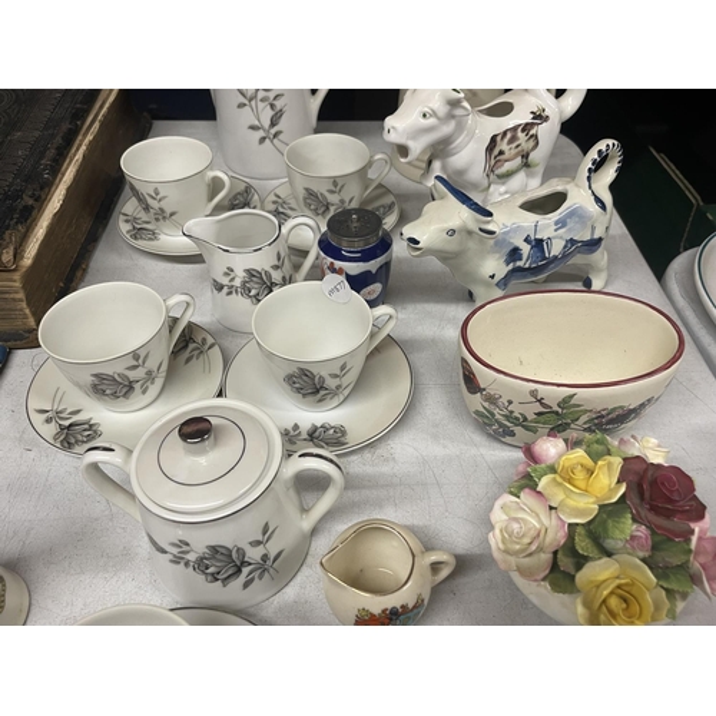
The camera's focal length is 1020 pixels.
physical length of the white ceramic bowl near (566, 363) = 15.4 centimeters.
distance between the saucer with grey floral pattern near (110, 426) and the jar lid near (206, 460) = 15.1 centimeters.
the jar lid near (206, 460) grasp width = 8.8 centimeters.
